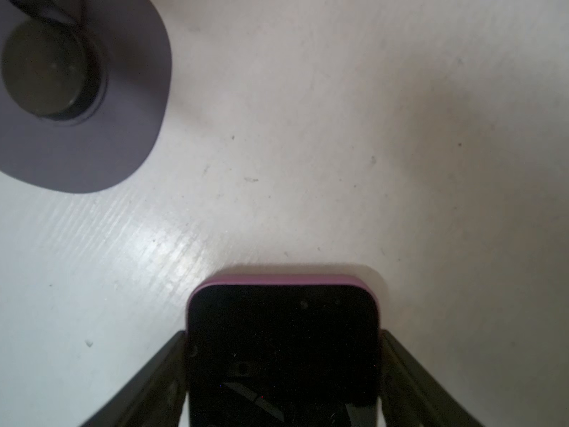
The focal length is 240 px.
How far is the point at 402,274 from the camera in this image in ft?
0.316

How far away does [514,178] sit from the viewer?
96 mm

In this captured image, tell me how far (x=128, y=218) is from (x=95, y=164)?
0.023 meters

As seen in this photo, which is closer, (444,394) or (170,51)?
(444,394)

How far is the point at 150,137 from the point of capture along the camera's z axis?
0.296ft

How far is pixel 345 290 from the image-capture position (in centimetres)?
8.6

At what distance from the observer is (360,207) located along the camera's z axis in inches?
3.72

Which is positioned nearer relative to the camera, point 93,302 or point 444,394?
point 444,394

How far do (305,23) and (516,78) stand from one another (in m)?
0.084

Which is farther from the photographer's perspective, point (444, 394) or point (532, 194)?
point (532, 194)

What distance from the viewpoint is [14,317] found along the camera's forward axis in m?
0.092

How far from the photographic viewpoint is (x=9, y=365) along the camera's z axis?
0.304 feet

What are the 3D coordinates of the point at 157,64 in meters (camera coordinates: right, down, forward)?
(-0.049, -0.053, 0.089)

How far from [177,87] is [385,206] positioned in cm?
9.1

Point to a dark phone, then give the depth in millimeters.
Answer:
(281, 295), 85 millimeters

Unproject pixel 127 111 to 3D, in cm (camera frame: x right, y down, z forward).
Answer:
(-6.1, -3.6, 9.0)

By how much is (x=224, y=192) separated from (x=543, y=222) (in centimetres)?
12.6

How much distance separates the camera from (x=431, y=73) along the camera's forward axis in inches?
3.66
